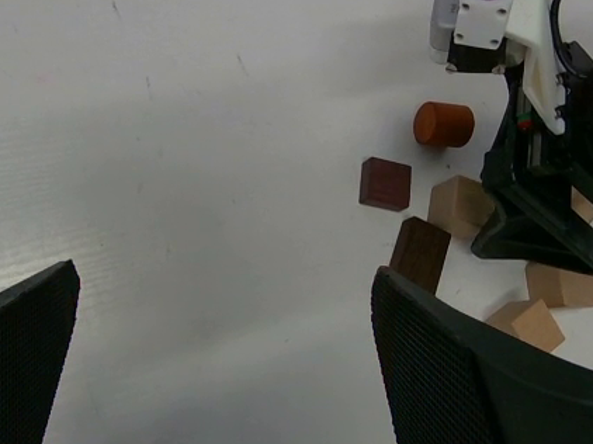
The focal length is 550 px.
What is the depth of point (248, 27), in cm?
36.9
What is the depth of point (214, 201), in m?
0.333
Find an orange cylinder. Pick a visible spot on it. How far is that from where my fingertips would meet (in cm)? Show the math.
Where the fingertips would meet: pixel (220, 275), depth ≈ 14.9 cm
Orange cylinder: pixel (446, 125), depth ≈ 36.0 cm
Forward = object depth − fingertip depth = 36.0 − 14.9 = 21.1 cm
Right of the fingertips ≈ 14.0 cm
Down from the fingertips ≈ -7.3 cm
Total distance = √(forward² + right² + down²) = √(21.1² + 14.0² + (-7.3)²) = 26.4 cm
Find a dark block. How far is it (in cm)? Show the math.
Pixel: (382, 177)
Opposite edges: (362, 182), (409, 186)
Apparent size = √((409 − 362)² + (186 − 182)²) = 47 px
True size ≈ 3.2 cm
Distance from the camera = focal length × true size / apparent size = 550 × 3.2 / 47 = 37.4 cm
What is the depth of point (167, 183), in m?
0.329
